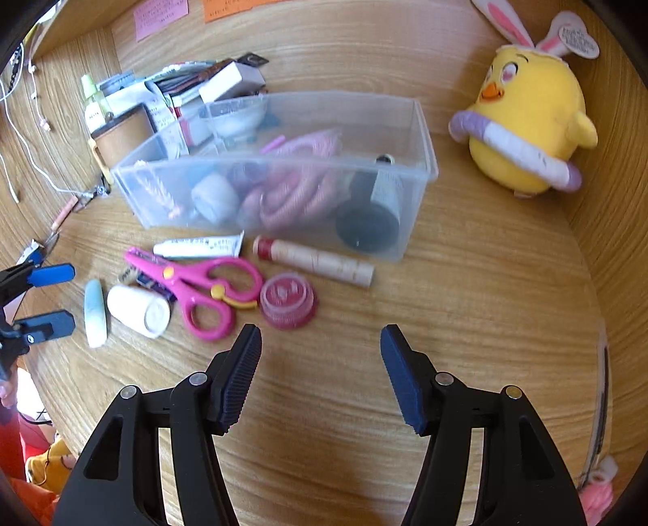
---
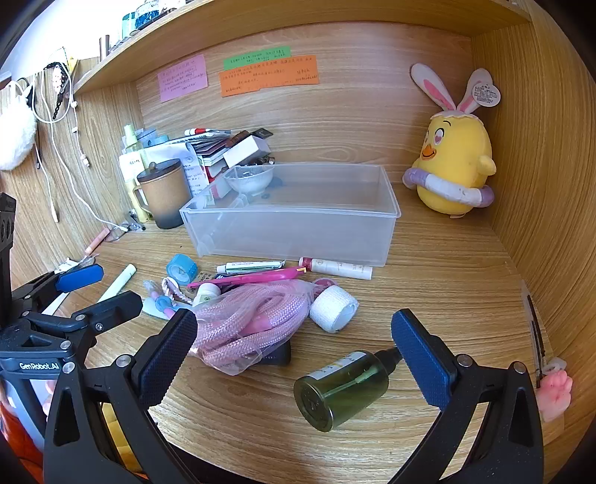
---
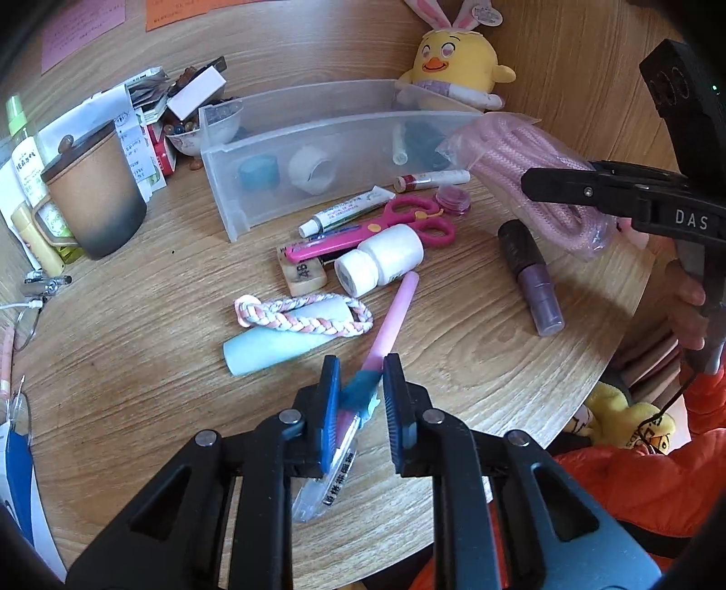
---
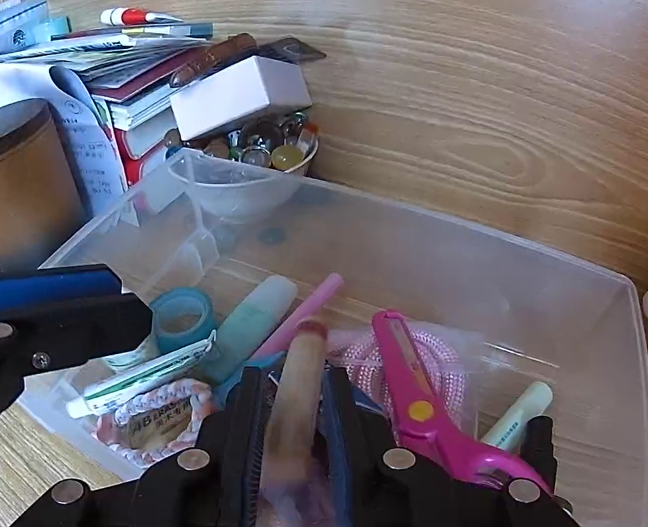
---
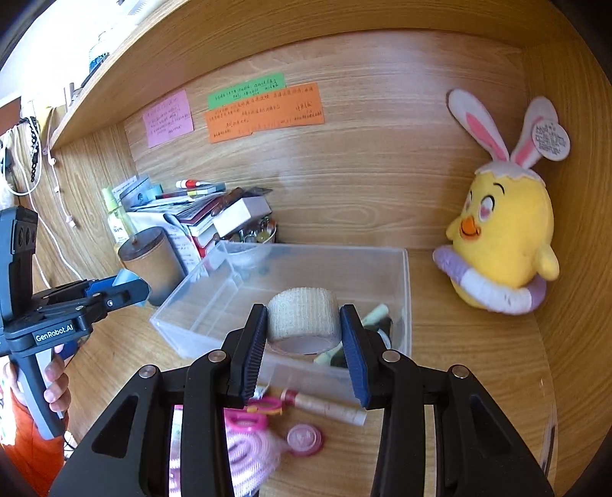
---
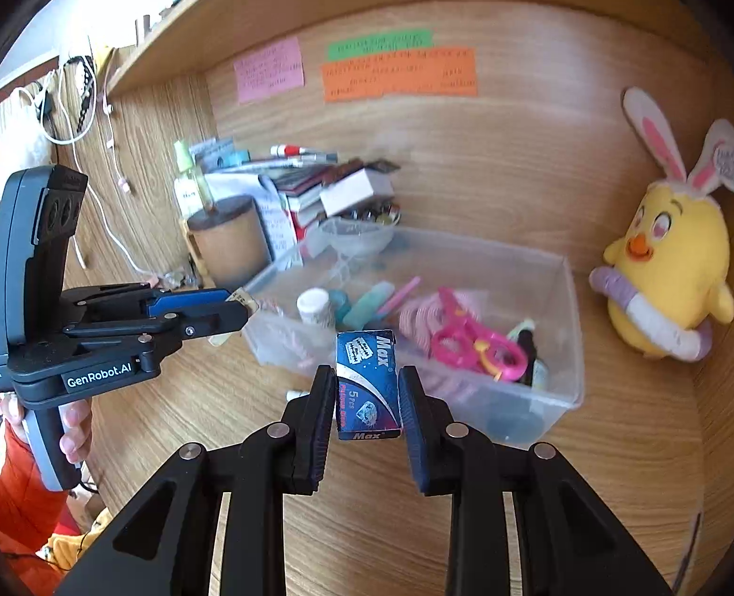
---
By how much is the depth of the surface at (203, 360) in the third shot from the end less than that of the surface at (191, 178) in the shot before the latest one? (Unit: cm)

23.7cm

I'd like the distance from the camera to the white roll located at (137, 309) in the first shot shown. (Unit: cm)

12.4cm

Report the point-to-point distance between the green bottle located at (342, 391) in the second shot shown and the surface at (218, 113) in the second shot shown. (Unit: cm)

53.2cm

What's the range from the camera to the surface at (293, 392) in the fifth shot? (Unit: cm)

20.0cm

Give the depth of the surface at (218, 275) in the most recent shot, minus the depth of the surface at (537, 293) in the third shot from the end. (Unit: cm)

14.9cm

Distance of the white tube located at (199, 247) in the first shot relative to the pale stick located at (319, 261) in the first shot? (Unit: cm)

9.4cm

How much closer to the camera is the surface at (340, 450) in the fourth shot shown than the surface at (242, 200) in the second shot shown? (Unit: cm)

32.7cm

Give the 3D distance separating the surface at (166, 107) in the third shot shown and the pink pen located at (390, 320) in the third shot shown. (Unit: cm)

35.2cm

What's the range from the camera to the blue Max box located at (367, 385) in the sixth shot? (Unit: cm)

11.9cm

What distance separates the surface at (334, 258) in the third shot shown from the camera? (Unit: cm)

17.7cm

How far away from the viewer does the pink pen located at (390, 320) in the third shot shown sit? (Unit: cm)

14.6cm

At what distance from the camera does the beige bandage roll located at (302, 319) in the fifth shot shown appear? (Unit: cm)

10.3cm

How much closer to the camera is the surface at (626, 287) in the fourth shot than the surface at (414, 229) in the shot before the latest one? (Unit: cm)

19.0cm

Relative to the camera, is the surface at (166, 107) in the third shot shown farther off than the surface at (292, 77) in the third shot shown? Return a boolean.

false

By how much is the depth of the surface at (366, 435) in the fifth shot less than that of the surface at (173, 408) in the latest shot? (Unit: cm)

6.7cm

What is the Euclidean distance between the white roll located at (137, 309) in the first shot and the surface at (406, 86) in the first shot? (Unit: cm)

38.6cm

